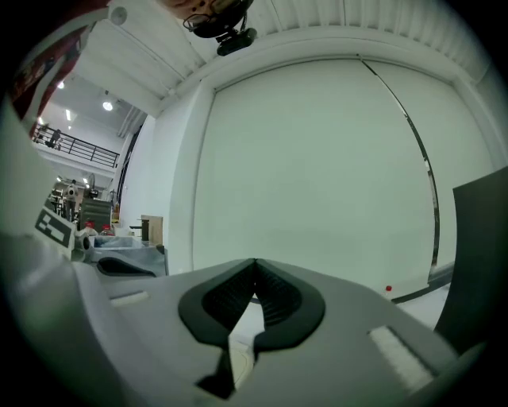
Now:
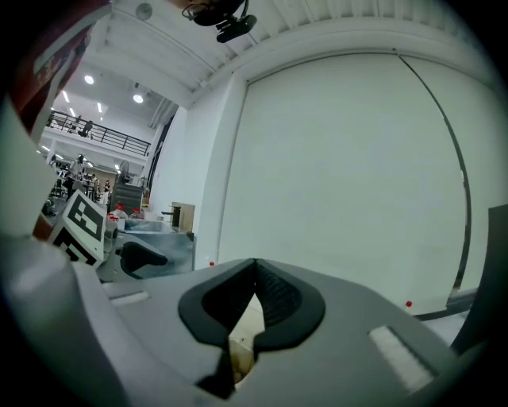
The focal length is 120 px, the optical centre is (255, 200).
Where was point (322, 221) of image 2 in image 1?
[289, 221]
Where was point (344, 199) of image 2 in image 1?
[307, 199]
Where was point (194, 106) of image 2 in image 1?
[162, 114]
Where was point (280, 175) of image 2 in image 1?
[245, 180]
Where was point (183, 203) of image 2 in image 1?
[151, 216]
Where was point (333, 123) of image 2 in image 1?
[294, 127]
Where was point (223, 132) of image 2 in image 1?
[189, 140]
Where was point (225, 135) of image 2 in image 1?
[192, 143]
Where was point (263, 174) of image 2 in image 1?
[229, 180]
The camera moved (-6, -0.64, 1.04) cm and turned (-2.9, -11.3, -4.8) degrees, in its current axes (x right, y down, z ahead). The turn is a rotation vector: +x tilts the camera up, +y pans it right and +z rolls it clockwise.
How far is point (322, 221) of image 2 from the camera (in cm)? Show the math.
Same point in image 1: (289, 221)
Lens distortion: too large to triangulate
Estimated depth ≈ 58.4 cm
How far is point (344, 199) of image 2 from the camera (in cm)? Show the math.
Same point in image 1: (307, 199)
Lens distortion: too large to triangulate
Estimated depth ≈ 53.7 cm
